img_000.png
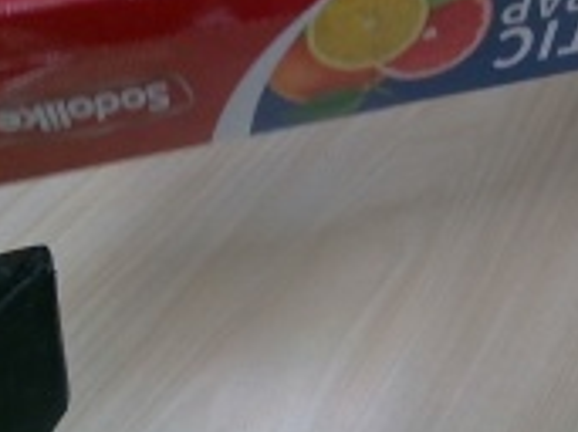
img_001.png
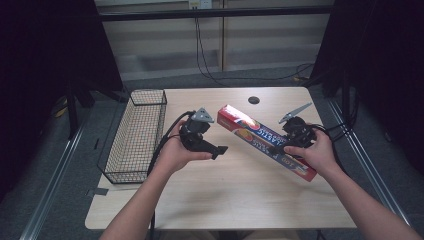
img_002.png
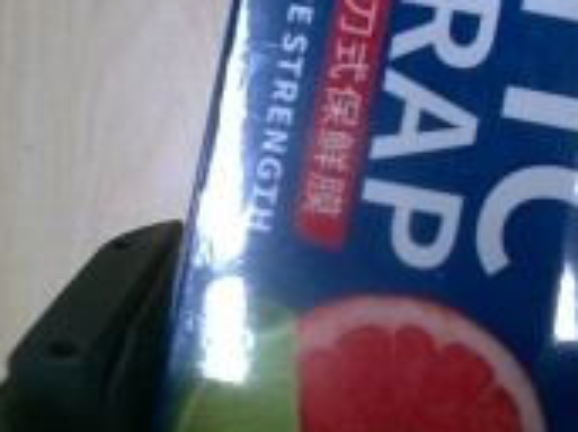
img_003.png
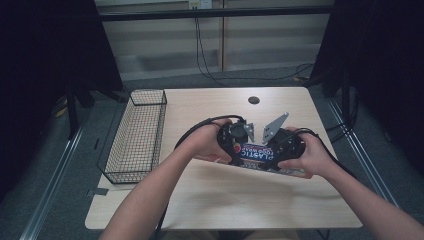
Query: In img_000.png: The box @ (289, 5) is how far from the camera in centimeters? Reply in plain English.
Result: The box @ (289, 5) has a depth from the camera of 17.4 cm.
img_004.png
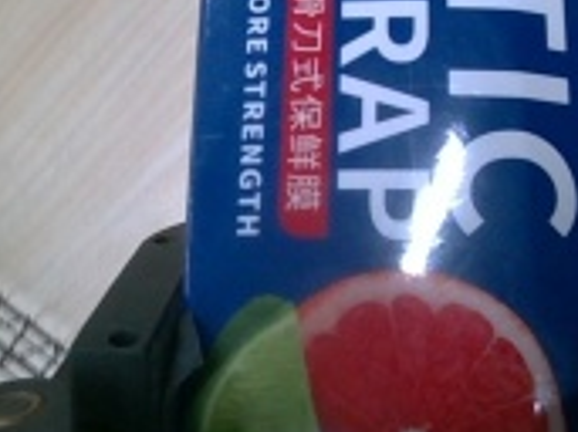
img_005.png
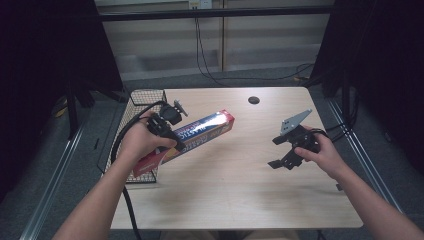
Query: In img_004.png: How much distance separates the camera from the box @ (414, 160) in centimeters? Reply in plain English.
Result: The z-distance from the camera to the box @ (414, 160) is 8.2 cm.
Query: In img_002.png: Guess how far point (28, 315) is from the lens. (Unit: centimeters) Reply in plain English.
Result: Seen from the camera, point (28, 315) lies at a depth of 21.9 cm.
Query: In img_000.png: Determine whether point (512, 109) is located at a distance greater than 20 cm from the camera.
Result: yep
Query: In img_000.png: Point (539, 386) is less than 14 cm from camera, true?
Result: nope
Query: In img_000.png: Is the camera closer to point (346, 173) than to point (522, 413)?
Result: nope
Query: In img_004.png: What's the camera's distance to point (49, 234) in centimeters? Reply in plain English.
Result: Looking through the camera, point (49, 234) is about 25.9 cm away.
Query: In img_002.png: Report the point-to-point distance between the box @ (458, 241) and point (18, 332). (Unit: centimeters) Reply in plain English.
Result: The box @ (458, 241) and point (18, 332) are 17.8 cm apart.
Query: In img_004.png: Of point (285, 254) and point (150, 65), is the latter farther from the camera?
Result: yep
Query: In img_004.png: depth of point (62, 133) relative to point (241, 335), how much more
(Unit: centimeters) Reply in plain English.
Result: Compared with point (241, 335), point (62, 133) is farther from the lens by 17.9 cm.
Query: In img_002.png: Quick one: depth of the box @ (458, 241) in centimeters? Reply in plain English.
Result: From where the picture was taken, the box @ (458, 241) is about 7.2 cm away.
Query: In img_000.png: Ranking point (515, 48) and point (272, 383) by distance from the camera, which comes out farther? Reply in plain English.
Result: Of the pair point (515, 48) and point (272, 383), the one farther out is point (272, 383).
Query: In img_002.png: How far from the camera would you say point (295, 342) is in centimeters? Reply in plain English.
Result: Point (295, 342) is at a depth of 7.4 cm.
